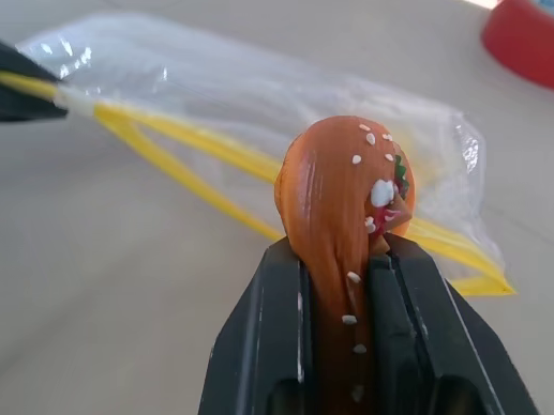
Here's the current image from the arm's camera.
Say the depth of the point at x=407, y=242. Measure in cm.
Depth: 8.1 centimeters.
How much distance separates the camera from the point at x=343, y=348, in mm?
Estimated at 66 millimeters.
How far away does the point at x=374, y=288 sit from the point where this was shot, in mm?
Looks like 66 millimeters.
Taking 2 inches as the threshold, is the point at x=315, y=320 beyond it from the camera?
yes
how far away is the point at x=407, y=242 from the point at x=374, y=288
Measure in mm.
The distance is about 18 millimeters.
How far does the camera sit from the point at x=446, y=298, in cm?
Close to 6.4 centimeters.
